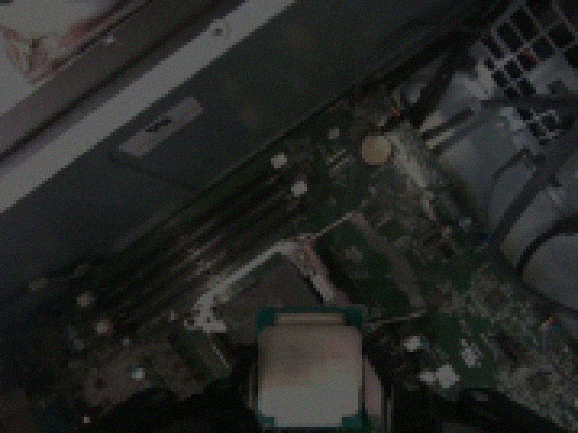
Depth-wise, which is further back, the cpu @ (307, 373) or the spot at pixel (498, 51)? spot at pixel (498, 51)
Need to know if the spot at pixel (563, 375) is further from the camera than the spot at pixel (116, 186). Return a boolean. True
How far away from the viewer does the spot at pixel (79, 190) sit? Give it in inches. 5.0
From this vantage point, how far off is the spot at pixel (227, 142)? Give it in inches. 7.2
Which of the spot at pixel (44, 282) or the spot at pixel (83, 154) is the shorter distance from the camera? spot at pixel (83, 154)
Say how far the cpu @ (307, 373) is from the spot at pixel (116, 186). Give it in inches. 4.3
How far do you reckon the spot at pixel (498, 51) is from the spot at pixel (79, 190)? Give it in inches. 9.5
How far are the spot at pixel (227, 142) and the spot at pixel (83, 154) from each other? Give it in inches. 4.0
